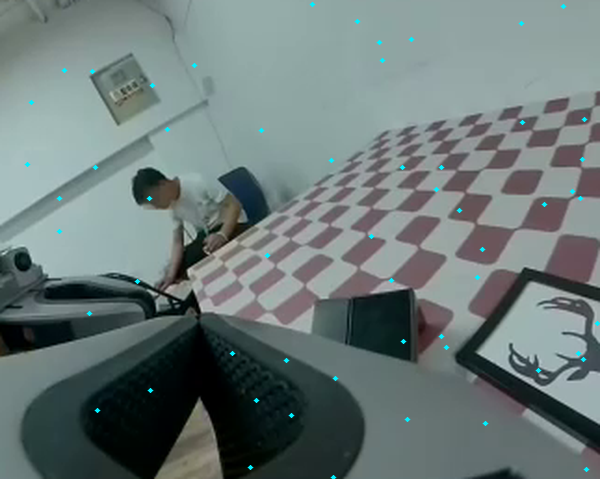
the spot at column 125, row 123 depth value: 2.02 m
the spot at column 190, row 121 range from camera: 2.33 m
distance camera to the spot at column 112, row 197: 2.11 m
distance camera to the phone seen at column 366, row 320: 0.33 m
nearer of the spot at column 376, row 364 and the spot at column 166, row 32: The spot at column 376, row 364
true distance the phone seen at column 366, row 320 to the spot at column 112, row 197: 2.52 m
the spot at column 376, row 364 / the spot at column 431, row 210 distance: 0.58 m
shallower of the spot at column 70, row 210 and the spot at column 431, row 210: The spot at column 431, row 210
